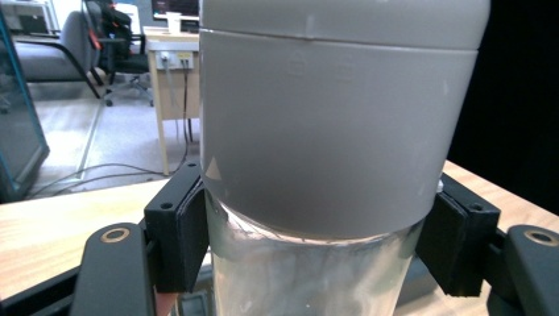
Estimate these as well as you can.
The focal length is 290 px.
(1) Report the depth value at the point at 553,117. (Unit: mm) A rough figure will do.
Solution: 851mm
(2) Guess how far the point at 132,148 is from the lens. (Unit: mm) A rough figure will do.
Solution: 1862mm
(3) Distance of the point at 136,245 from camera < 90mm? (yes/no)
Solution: Yes
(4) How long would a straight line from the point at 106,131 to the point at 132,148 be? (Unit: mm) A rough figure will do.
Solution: 378mm
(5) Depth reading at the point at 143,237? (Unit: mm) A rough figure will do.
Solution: 66mm
